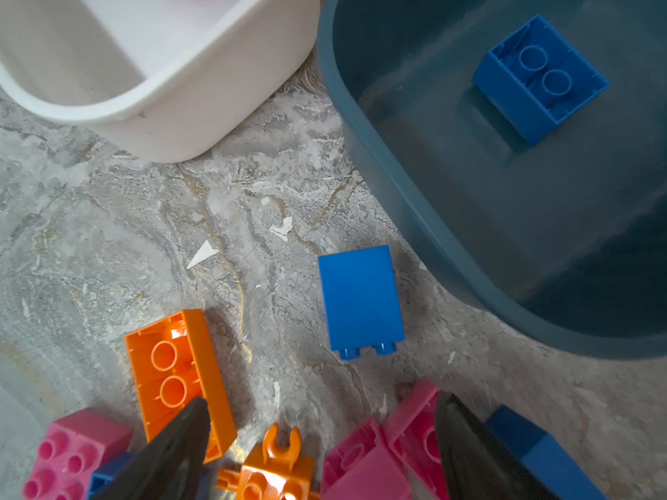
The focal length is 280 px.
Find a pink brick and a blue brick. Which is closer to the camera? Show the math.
Pink brick: pixel (364, 481), depth ≈ 11.1 cm
Blue brick: pixel (534, 76), depth ≈ 14.1 cm
Comparison: 11.1 < 14.1
Closer to the camera: pink brick
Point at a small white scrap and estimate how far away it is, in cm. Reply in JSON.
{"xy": [206, 251], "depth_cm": 16.5}
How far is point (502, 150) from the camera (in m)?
0.154
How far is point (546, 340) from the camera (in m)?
0.082
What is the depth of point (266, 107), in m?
0.175
